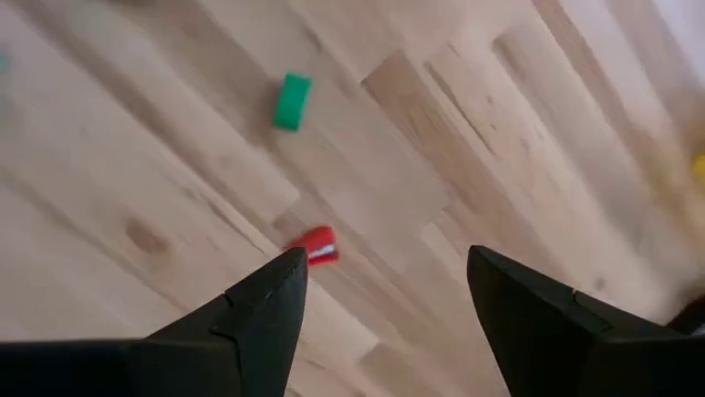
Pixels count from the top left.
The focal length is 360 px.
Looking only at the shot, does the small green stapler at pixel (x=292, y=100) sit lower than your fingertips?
No.
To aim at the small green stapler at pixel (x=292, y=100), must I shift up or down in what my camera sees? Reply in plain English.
Up, as the camera sees it.
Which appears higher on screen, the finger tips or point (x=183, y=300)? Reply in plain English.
The finger tips are higher in the frame.
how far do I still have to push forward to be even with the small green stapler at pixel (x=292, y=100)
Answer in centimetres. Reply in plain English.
15.2 centimetres or so.
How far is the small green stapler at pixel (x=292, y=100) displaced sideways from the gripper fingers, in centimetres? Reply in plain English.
It comes to 5.6 centimetres to the left.
